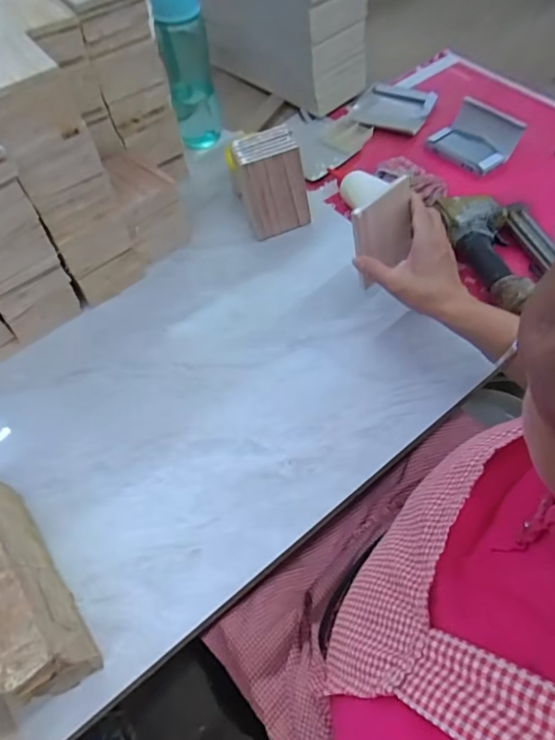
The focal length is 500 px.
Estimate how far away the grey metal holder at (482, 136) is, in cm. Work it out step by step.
Edges: (441, 128), (507, 161)
Actual size ≈ 12.1 cm
Size in pixels = √((507 - 441)² + (161 - 128)²) = 74 px
Distance = focal length · actual size / size in pixels = 500 · 12.1 / 74 = 81.8 cm
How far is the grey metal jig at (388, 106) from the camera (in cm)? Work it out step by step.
Edges: (356, 101), (429, 115)
Actual size ≈ 13.8 cm
Size in pixels = √((429 - 356)² + (115 - 101)²) = 74 px
Distance = focal length · actual size / size in pixels = 500 · 13.8 / 74 = 93.2 cm
